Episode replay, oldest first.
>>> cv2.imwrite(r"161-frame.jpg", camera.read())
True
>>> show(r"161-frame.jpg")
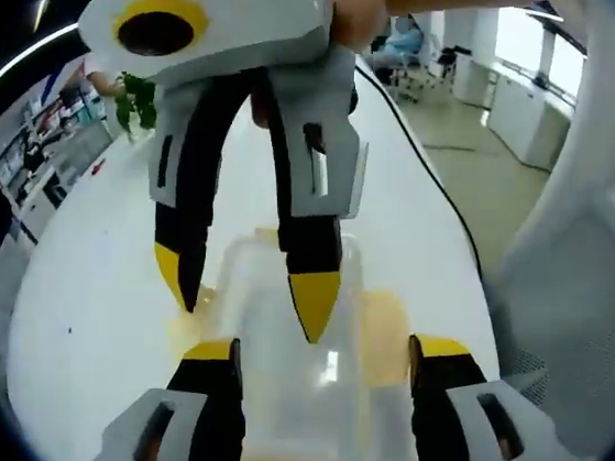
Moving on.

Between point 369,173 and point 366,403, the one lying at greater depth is point 369,173.
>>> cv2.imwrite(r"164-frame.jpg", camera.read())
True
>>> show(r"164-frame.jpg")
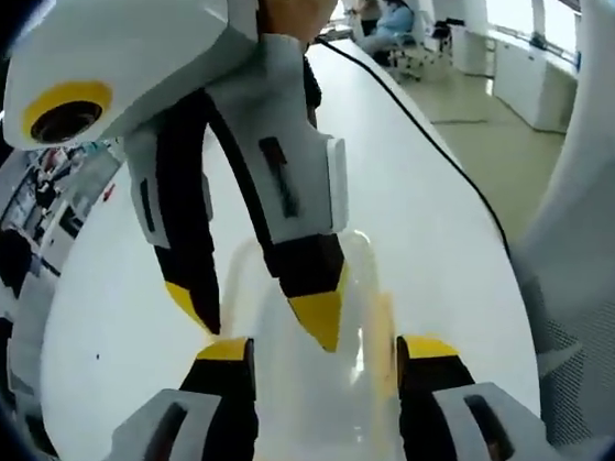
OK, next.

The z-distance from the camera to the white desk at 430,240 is 21 cm.
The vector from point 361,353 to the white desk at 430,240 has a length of 13 cm.
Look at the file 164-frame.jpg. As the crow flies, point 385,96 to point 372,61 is 40 cm.
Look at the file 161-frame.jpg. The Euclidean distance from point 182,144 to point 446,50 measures 410 cm.
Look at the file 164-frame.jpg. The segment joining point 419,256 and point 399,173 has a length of 13 cm.
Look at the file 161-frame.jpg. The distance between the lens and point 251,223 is 30 cm.
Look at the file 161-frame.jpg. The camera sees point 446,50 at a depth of 228 cm.
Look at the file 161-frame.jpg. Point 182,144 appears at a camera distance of 9 cm.
